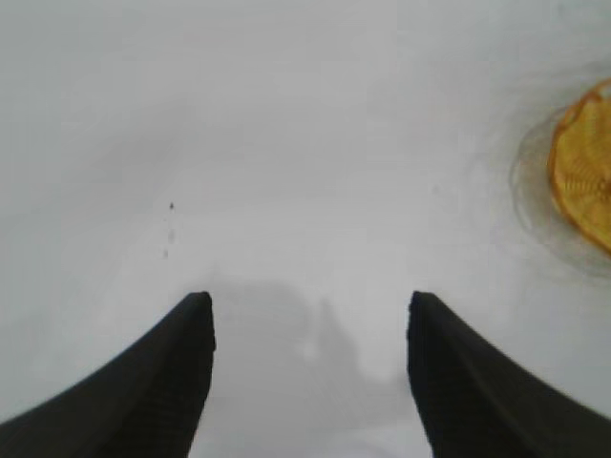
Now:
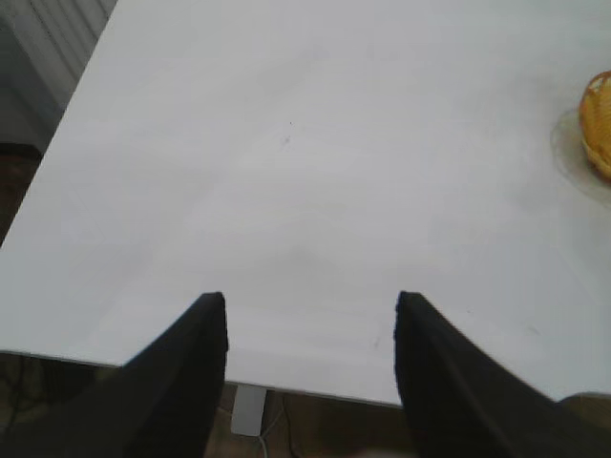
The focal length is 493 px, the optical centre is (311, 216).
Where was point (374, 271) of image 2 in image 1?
[302, 416]
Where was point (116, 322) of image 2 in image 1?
out of view
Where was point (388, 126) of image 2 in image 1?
[299, 192]
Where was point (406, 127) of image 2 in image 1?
[323, 190]
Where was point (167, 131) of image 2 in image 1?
[12, 249]
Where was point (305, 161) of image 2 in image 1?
[198, 266]
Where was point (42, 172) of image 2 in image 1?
out of view
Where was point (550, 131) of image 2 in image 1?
[508, 165]
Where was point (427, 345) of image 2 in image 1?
on the gripper
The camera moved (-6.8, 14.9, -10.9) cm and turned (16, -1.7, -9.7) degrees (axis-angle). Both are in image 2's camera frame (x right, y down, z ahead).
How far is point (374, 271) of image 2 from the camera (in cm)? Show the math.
In image 1: (302, 416)
Lens distortion: small
Without the rotation = (302, 416) rotated by (-16, 1.7, 9.7) degrees = (264, 597)
Disparity in y = 597 - 271 = 326 px
Pixels from centre = 597 - 216 = 381 px
Depth = (focal length × move down - pixels from centre × move ahead) / disparity = (493 × 14.9 - 381 × (-10.9)) / 326 = (7345.7 - (-4152.9)) / 326 = 11498.6 / 326 = 35.3 cm
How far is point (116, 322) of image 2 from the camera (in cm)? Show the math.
In image 1: out of view, so can't triangulate
Depth by eye ≈ 33.6 cm
